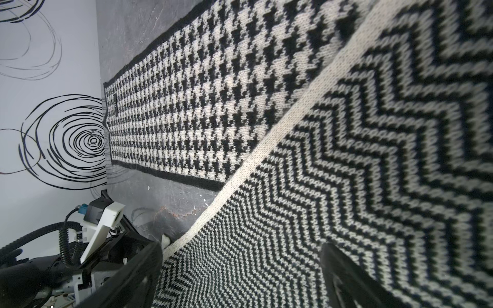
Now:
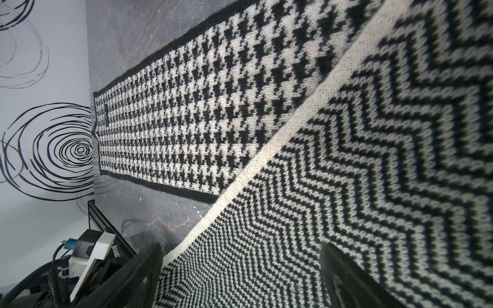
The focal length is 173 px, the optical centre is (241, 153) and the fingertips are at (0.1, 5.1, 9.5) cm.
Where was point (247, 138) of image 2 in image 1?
[255, 120]
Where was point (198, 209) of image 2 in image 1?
[204, 197]
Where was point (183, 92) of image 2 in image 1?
[189, 75]
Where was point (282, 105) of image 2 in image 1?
[295, 80]
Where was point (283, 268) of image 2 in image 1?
[294, 260]
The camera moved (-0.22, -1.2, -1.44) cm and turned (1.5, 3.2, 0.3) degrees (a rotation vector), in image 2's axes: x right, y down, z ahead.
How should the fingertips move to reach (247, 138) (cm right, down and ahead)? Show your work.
Same point in image 1: (255, 120)
Lens distortion: small
Without the rotation = (255, 120) rotated by (-1.5, -3.2, -0.3) degrees = (245, 125)
Disparity in y = 125 - 138 = -13 px
Pixels from centre = 125 - 153 = -28 px
Depth = (focal length · move down - pixels from centre · move ahead) / disparity = (173 · (-1.2) - (-28) · (-1.44)) / (-13) = (-207.6 - 40.32) / (-13) = -247.92 / (-13) = 19.1 cm
Right of the camera ≈ 0.6 cm
Down from the camera ≈ -1.5 cm
From the fingertips = (right, down, depth) - fingertips = (0.6, -1.5, 19.1) - (0.1, 5.1, 9.5) = (0.5, -6.6, 9.6) cm
Between the fingers? no
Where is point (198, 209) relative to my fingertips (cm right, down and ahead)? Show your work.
Same point in image 1: (204, 197)
Lens distortion: small
Without the rotation = (204, 197) rotated by (-1.5, -3.2, -0.3) degrees = (194, 203)
Disparity in y = 203 - 209 = -6 px, too small to triangulate
Estimated depth ≈ 25.6 cm
Right of the camera ≈ -6.5 cm
Down from the camera ≈ 7.8 cm
From the fingertips = (right, down, depth) - fingertips = (-6.5, 7.8, 25.6) - (0.1, 5.1, 9.5) = (-6.6, 2.7, 16.1) cm
Between the fingers? no
